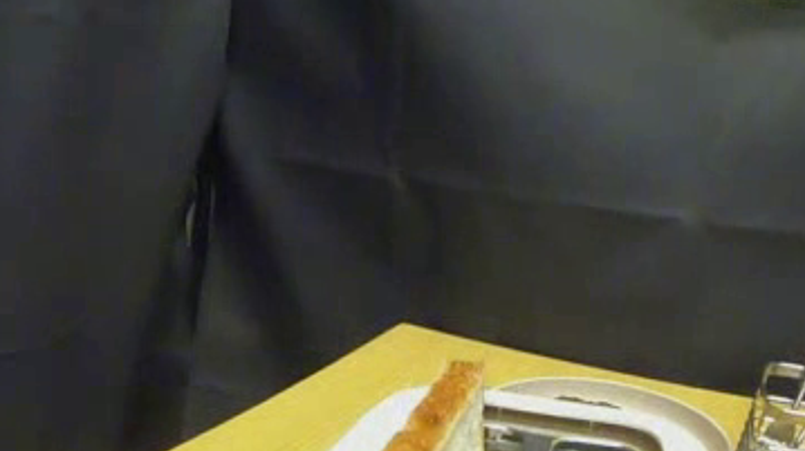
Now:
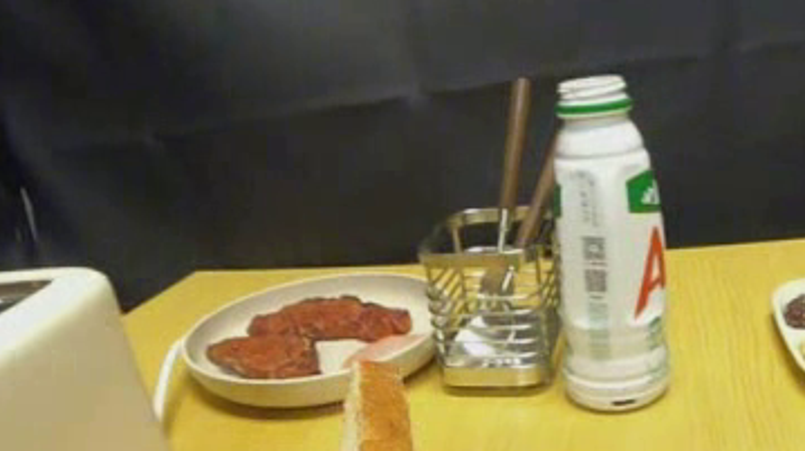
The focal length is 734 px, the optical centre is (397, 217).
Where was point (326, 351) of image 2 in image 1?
out of view
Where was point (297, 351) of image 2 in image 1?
out of view
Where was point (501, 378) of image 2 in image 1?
out of view
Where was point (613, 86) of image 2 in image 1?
out of view
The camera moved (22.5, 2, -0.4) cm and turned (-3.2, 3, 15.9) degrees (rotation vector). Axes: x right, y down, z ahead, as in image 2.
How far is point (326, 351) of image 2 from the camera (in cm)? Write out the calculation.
Match in image 1: out of view, so can't triangulate
Depth by eye ~ 53.1 cm
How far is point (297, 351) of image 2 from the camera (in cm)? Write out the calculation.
Match in image 1: out of view, so can't triangulate
Depth by eye ~ 49.5 cm
